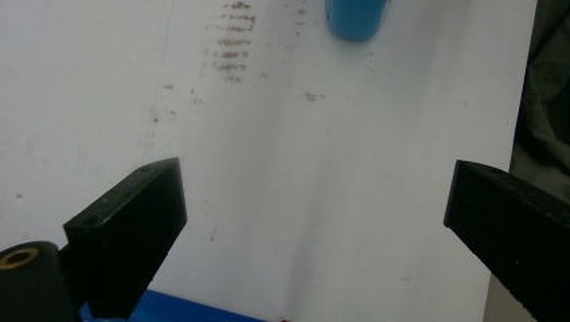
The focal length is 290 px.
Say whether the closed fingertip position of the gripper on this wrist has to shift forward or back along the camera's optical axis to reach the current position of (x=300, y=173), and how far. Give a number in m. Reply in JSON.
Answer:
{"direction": "forward", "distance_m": 0.128}

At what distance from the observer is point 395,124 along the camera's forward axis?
236 millimetres

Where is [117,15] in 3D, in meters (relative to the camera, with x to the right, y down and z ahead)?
(-0.155, -0.136, 0.268)

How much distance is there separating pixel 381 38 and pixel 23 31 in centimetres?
33.2

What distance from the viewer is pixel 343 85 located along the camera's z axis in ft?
0.80

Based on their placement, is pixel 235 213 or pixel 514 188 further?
pixel 235 213

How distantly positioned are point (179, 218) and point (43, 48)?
292 mm

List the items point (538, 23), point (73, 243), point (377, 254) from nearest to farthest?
1. point (73, 243)
2. point (377, 254)
3. point (538, 23)

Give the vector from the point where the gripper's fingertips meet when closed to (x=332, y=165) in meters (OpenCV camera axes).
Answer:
(0.029, -0.004, 0.126)

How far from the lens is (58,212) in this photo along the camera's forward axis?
0.859ft

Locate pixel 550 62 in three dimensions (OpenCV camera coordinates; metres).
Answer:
(0.303, -0.113, 0.331)

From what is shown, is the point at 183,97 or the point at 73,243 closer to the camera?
the point at 73,243

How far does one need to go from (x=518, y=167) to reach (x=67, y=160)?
1.521 feet

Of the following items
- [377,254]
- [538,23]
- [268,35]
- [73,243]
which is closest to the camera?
[73,243]

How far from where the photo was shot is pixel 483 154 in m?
0.23

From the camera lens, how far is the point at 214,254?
244mm

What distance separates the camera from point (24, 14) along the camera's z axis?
0.912 feet

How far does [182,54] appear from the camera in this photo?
259mm

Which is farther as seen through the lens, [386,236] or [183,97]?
[183,97]

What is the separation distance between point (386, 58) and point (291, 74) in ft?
0.26

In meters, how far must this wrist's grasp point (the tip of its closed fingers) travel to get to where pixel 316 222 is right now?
0.13

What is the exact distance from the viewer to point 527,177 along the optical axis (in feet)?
1.02

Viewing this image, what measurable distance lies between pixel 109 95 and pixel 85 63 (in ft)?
0.13

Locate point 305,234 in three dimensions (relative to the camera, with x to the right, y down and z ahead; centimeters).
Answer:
(1.7, 5.9, 23.8)

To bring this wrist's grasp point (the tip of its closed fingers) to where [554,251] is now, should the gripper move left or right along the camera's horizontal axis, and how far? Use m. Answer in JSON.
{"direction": "right", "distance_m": 0.047}

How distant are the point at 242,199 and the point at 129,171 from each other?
105 millimetres

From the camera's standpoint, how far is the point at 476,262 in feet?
0.73
